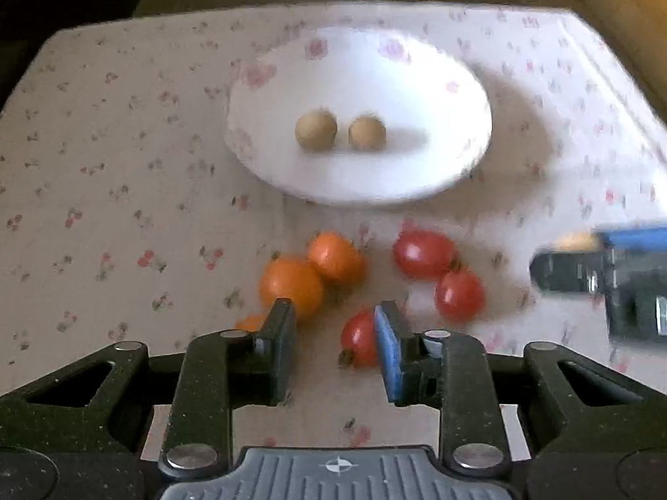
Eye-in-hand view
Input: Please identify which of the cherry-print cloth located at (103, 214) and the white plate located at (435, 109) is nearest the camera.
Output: cherry-print cloth
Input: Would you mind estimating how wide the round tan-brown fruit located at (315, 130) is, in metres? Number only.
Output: 0.027
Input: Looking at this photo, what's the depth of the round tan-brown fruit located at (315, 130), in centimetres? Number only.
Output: 31.2
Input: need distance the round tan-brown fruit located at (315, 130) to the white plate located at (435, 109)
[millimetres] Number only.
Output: 96
